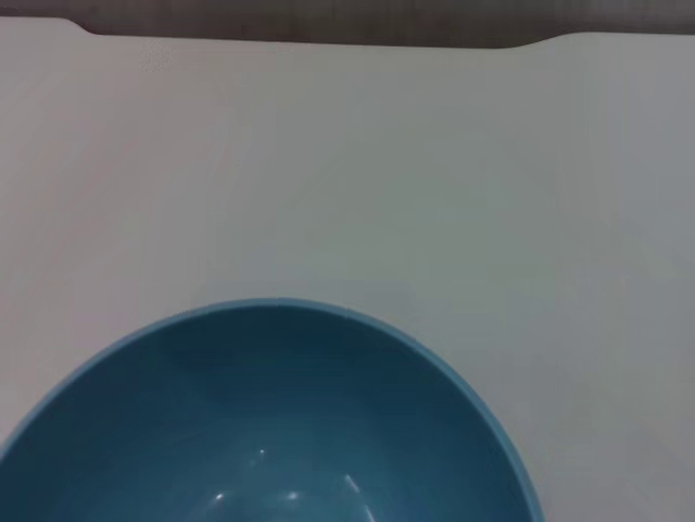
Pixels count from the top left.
What's the camera's distance to pixel (62, 219)?
Answer: about 38 cm
What's the camera's distance to the white worktop seen at (349, 163)?
Answer: about 39 cm
What's the camera's distance to pixel (178, 437)?
Answer: about 24 cm
What's the camera's distance to pixel (29, 94)?
Answer: about 48 cm
What's the camera's distance to pixel (674, 163)?
Answer: about 36 cm
What's the camera's distance to pixel (298, 67)?
Answer: about 47 cm
